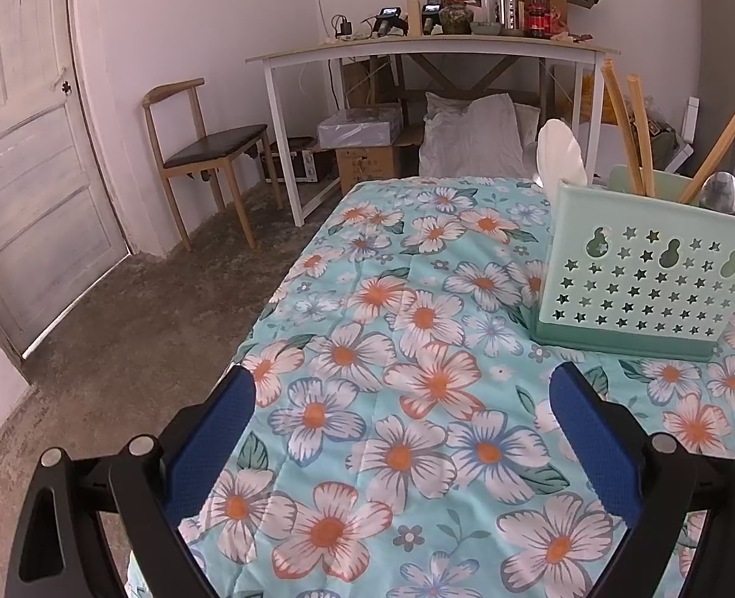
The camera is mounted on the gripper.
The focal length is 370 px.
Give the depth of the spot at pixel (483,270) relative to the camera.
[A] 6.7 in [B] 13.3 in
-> B
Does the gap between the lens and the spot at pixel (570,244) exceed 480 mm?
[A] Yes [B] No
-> B
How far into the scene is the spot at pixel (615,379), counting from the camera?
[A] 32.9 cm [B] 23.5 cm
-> B
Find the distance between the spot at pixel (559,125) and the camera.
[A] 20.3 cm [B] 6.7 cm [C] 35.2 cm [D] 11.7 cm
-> A
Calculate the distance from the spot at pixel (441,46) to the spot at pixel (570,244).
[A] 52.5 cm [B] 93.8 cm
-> B
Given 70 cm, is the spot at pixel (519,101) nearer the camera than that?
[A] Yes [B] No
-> B
